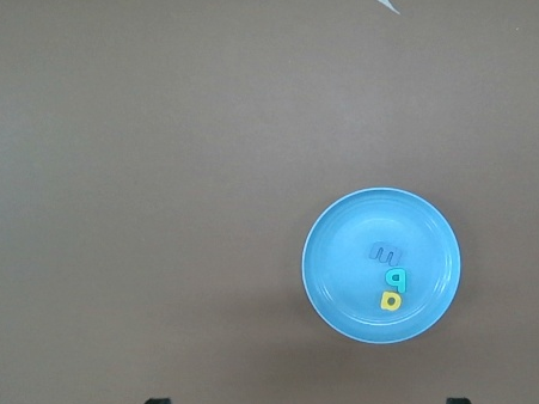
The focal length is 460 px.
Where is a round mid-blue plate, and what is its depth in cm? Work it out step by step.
Pixel: (381, 255)
Edge pixels: (302, 265), (460, 265)
Span in the image = 460 - 302 = 158 px
Actual span ≈ 19.6 cm
Distance = focal length * actual span / span in the image = 460 * 19.6 / 158 = 57.1 cm
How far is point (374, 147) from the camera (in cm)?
58.6
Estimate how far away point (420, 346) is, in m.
0.61
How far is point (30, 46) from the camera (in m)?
0.58
